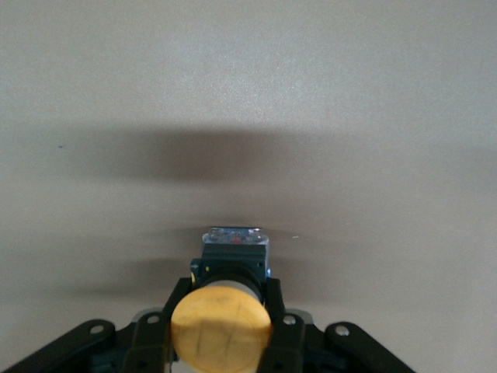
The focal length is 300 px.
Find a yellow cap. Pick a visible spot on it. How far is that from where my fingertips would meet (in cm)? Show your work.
Where the fingertips would meet: at (230, 297), depth ~ 16.4 cm
Yellow cap: at (220, 325), depth ~ 11.0 cm
Ahead = object depth - fingertip depth = 11.0 - 16.4 = -5.4 cm
Right of the fingertips ~ 0.0 cm
Down from the fingertips ~ -0.9 cm
Straight-line distance = sqrt(ahead**2 + right**2 + down**2) = sqrt((-5.4)**2 + 0.0**2 + (-0.9)**2) = 5.5 cm
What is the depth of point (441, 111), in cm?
17.5
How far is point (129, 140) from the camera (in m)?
0.171
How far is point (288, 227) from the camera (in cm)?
18.5
